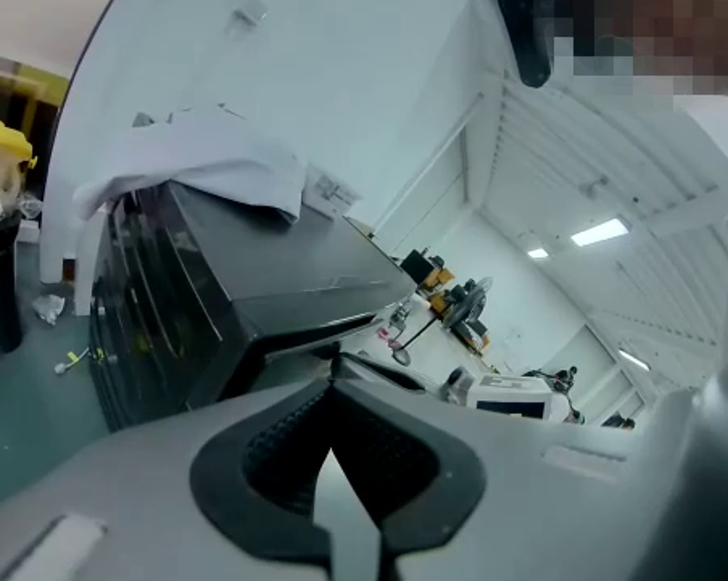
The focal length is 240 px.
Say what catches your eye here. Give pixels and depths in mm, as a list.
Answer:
- washing machine [242, 261]: 189 mm
- white cloth [195, 164]: 195 mm

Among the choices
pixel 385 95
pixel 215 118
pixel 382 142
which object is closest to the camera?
pixel 215 118

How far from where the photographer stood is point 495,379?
204 mm

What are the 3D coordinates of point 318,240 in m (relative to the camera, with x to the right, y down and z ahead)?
(-0.074, -0.081, 0.384)

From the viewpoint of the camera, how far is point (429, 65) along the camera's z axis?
111.8 centimetres

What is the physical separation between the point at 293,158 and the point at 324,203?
213 mm

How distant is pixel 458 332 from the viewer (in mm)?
5732

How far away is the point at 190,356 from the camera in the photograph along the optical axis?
0.170m

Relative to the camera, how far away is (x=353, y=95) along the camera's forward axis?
972mm

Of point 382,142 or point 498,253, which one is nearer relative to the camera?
point 382,142

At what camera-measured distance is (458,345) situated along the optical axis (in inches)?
205.54

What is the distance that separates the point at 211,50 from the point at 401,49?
954 millimetres

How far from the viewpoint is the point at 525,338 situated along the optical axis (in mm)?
5141

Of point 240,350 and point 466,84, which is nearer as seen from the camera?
point 240,350

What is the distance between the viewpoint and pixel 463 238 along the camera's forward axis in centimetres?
546.2

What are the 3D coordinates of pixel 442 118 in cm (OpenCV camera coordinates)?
(67.8, -137.1, 168.3)

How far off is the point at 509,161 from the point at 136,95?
396.6 centimetres

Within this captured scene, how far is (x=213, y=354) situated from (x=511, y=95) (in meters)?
2.957
